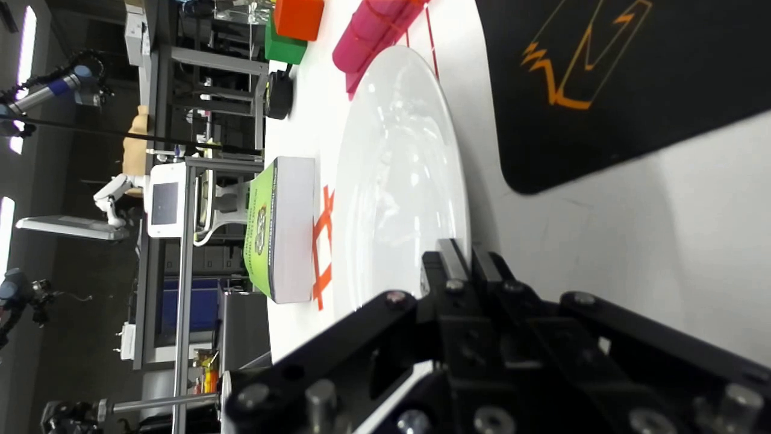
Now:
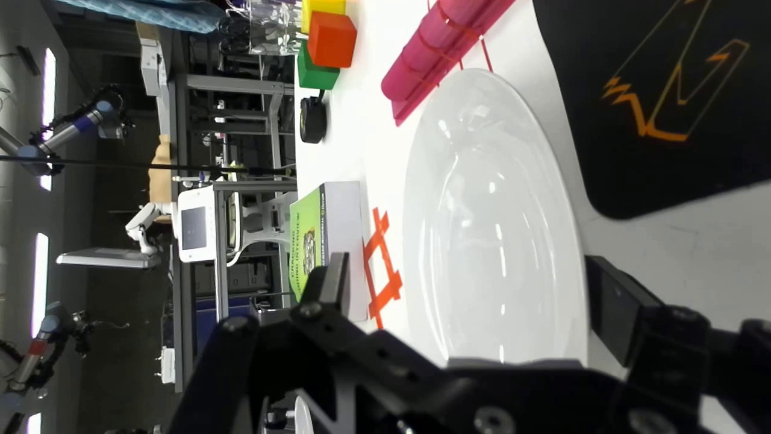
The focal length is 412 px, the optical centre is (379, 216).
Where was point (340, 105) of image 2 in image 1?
[305, 80]
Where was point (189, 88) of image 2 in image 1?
[173, 61]
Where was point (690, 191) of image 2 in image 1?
[589, 163]
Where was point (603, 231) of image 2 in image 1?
[513, 207]
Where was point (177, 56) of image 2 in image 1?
[162, 27]
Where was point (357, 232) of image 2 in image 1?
[308, 211]
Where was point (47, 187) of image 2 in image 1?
[17, 149]
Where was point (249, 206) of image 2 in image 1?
[224, 186]
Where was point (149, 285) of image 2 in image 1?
[120, 260]
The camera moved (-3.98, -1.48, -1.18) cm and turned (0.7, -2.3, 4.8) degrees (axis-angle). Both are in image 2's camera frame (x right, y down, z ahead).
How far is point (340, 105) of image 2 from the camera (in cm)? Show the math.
Match in image 1: (305, 80)
Lens distortion: small
Corrected for the turn = (305, 80) rotated by (-0.7, 2.3, -4.8) degrees = (311, 92)
Shift in x = 311 - 340 = -29 px
Pixels from centre = 311 - 379 = -68 px
Depth = (focal length * move right - pixels from centre * move ahead) / shift = (412 * (-3.98) - (-68) * (-1.18)) / (-29) = (-1639.76 - 80.24) / (-29) = -1720 / (-29) = 59.3 cm
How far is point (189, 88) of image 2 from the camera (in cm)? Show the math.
Match in image 1: (173, 61)
Lens distortion: small
Corrected for the turn = (173, 61) rotated by (-0.7, 2.3, -4.8) degrees = (182, 86)
Shift in x = 182 - 189 = -7 px, too small to triangulate
Depth ≈ 300.3 cm
